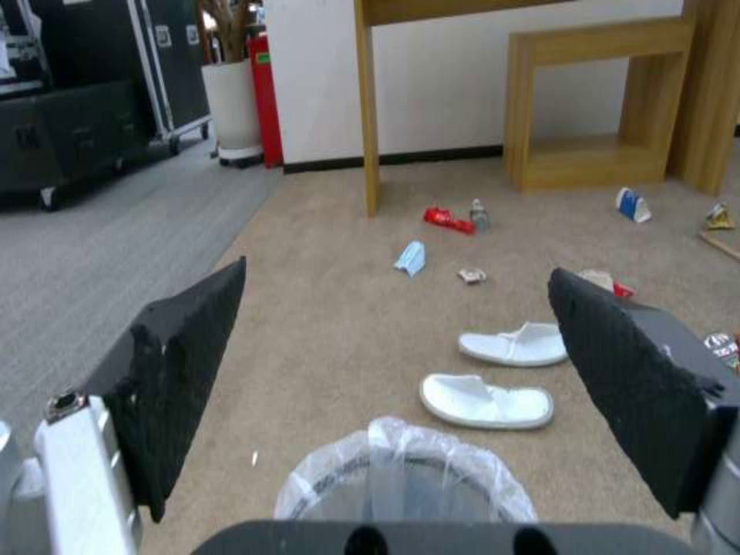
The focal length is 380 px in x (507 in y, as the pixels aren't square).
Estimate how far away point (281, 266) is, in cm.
132.6
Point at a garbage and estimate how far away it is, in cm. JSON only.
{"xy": [630, 203], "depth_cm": 132.2}
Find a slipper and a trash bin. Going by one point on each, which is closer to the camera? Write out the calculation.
Slipper: pixel (461, 399), depth ≈ 76.0 cm
Trash bin: pixel (397, 471), depth ≈ 37.8 cm
Comparison: 37.8 < 76.0
Closer to the camera: trash bin
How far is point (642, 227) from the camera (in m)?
1.267
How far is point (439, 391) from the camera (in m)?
0.778
